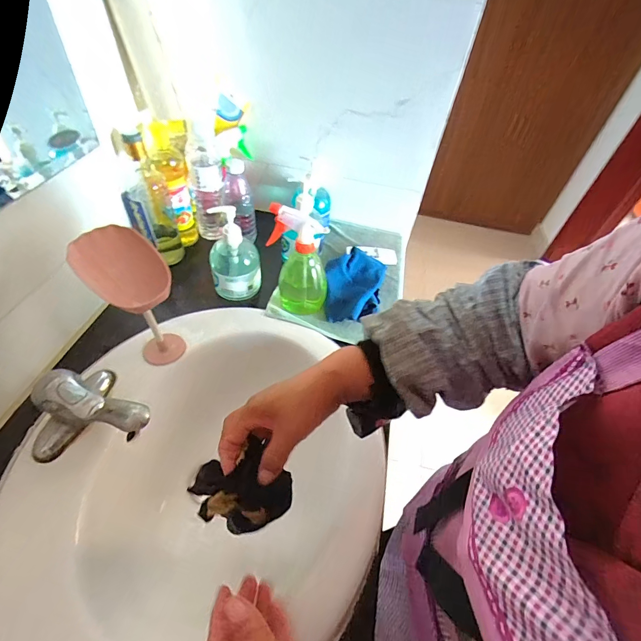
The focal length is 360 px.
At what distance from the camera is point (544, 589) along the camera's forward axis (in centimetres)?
19.4

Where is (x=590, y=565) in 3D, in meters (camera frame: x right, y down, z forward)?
(0.130, 0.117, 0.171)

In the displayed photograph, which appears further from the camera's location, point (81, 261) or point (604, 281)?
point (81, 261)

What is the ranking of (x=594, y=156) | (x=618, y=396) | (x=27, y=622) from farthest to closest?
(x=594, y=156)
(x=27, y=622)
(x=618, y=396)

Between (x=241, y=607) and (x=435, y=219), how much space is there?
2523mm

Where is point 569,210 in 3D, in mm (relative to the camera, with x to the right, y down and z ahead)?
(1334, -590, 1890)

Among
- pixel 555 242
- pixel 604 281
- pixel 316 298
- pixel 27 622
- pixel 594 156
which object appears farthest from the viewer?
pixel 555 242

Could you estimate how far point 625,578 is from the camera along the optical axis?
159 millimetres

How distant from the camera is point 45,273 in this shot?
497 mm

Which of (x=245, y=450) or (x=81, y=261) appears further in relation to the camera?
(x=81, y=261)

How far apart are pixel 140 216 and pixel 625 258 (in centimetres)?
64.3

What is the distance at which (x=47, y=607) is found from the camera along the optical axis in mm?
341

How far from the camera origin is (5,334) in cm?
45.8

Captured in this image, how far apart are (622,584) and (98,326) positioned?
23.99 inches

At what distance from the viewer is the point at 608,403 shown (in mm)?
210

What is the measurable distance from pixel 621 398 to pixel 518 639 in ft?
0.484

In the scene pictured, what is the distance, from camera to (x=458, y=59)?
545 mm

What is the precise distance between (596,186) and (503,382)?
6.553ft

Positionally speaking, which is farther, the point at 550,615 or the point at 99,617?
the point at 99,617

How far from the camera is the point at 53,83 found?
0.702 metres

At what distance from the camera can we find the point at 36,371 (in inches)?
19.01

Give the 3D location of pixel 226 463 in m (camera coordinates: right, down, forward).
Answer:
(-0.090, 0.137, 0.343)

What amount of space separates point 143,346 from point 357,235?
19.73 inches
